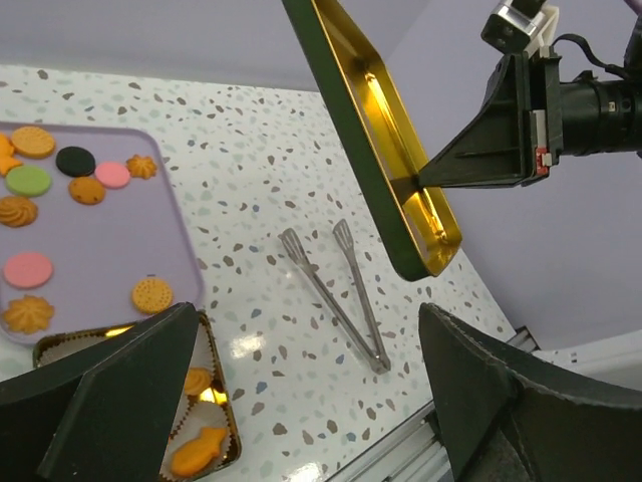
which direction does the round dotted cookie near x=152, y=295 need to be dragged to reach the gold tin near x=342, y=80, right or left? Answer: right
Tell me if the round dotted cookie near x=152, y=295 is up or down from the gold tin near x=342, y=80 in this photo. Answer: down
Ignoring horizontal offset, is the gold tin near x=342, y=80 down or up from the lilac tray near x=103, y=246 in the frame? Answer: up
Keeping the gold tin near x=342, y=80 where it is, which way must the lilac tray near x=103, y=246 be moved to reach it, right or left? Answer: right
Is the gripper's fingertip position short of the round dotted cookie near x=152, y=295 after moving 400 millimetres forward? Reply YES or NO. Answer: NO
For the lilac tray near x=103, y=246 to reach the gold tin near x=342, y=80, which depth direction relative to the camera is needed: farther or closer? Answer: closer
